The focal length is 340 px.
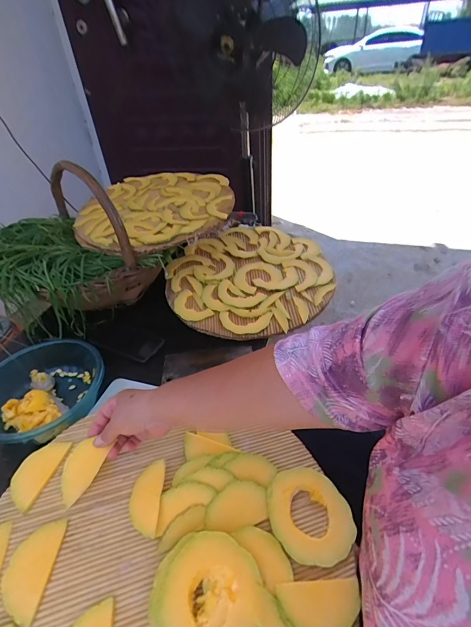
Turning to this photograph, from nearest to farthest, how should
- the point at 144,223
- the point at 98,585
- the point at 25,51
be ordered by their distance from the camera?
the point at 98,585
the point at 144,223
the point at 25,51

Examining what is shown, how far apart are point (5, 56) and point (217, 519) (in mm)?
2267

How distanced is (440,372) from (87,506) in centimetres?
44.2

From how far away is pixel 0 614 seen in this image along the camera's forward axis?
349mm

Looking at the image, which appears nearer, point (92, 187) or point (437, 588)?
point (437, 588)

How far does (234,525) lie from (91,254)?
2.155ft

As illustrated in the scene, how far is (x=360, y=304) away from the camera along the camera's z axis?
1488mm

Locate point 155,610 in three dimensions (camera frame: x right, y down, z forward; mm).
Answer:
(-82, 307, 349)

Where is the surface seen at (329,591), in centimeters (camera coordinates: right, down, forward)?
(10.8, 32.0, 38.8)

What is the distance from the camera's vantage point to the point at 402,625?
23.4 cm

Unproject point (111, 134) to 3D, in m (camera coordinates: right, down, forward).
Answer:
(-0.677, -0.977, 1.844)

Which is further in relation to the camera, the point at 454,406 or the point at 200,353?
the point at 200,353

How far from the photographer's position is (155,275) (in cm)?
87.9

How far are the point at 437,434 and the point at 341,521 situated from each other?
0.907ft

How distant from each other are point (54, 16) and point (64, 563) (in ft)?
7.13

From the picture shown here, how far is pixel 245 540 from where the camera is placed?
40.8 cm

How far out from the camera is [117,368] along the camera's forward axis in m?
0.72

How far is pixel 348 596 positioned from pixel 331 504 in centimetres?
9.8

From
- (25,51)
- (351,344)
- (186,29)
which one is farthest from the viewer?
(25,51)

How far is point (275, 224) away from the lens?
219.3 cm

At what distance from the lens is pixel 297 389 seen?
339 millimetres

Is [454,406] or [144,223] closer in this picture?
[454,406]

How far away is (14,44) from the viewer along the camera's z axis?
165.3cm
